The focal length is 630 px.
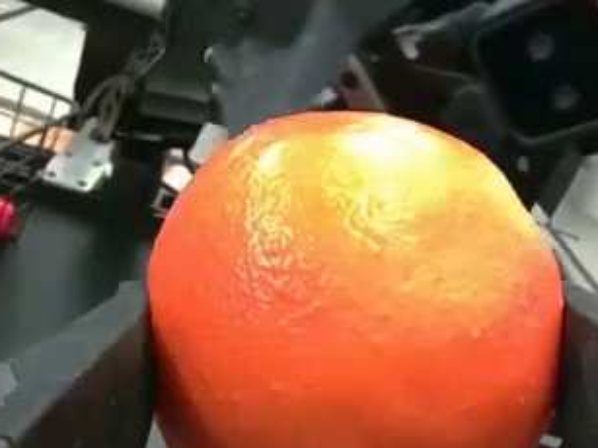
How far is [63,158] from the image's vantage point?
0.638 m

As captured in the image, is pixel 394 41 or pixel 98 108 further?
pixel 98 108

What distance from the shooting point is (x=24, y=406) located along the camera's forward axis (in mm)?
65

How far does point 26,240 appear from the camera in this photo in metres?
0.539

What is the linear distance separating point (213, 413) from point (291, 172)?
35 mm

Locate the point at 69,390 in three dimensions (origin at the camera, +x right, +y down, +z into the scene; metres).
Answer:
(-0.025, 0.018, 0.070)

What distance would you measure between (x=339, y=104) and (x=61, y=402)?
0.155 metres

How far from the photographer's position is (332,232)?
0.085 meters

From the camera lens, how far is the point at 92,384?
76 mm

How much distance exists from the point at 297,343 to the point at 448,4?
0.208 meters

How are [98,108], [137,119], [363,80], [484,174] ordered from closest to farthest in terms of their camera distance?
[484,174]
[363,80]
[137,119]
[98,108]

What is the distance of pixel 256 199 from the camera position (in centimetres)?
9.0

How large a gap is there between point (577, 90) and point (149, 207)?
49.0 centimetres

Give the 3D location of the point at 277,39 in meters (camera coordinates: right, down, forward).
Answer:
(-0.006, -0.054, 0.182)

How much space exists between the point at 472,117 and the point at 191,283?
151mm

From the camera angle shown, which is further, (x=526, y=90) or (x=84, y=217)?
(x=84, y=217)

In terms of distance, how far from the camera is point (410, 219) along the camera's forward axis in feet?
0.284

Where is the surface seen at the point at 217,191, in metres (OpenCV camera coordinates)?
(-0.012, -0.005, 0.094)

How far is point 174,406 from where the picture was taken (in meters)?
0.093

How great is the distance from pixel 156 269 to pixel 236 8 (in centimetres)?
11.1

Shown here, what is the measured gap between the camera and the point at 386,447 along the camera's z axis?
83mm

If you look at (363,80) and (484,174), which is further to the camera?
(363,80)

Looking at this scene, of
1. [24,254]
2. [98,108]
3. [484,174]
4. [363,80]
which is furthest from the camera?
[98,108]
